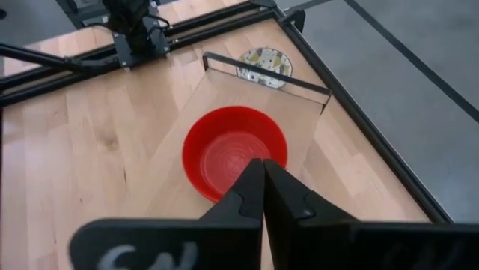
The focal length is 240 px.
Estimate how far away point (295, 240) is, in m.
0.062
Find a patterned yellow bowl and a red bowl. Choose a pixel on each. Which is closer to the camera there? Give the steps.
Patterned yellow bowl: pixel (266, 58), depth ≈ 57.1 cm
Red bowl: pixel (235, 135), depth ≈ 33.4 cm
Compare the depths: 33.4 < 57.1
Closer to the camera: red bowl
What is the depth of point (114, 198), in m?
0.466
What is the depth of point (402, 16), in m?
1.907
